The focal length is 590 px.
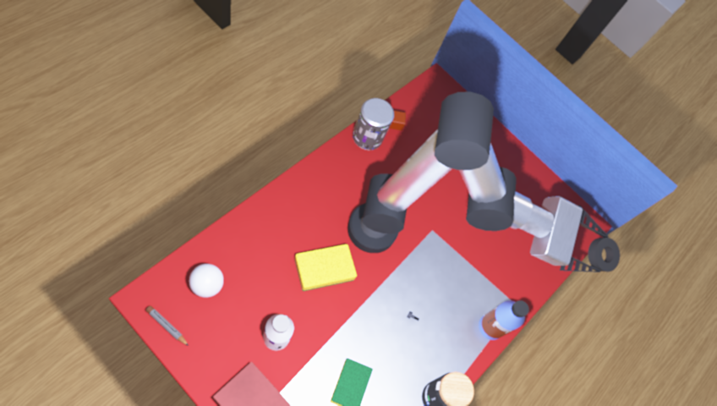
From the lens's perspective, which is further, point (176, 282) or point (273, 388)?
point (176, 282)

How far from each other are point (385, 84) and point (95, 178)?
1.214 m

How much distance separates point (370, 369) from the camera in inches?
44.79

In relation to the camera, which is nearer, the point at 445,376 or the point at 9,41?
the point at 445,376

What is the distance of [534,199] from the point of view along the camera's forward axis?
4.658 feet

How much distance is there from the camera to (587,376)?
2155mm

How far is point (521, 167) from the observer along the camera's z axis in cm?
145.2

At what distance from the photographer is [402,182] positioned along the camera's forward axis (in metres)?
1.051

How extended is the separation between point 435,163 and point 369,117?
1.189 ft

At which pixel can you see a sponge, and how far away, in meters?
(325, 267), 1.205 meters

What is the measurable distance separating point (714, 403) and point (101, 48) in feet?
8.887

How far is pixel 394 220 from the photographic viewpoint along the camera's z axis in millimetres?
1131

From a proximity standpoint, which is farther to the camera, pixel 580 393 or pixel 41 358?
pixel 580 393

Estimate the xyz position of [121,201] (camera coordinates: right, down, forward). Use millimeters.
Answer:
(-832, -4, 2080)

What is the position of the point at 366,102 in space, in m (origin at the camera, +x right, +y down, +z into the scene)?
(0.018, -0.220, 1.304)

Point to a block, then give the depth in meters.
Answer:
(398,121), 1.396 meters

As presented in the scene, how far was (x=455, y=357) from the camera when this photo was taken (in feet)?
3.966

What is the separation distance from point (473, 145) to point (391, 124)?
55.0 centimetres

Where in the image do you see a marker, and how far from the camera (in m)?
[166, 324], 1.108 m

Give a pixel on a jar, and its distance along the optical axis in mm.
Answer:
(448, 391), 1058 mm

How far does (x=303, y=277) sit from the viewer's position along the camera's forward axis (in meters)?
1.187
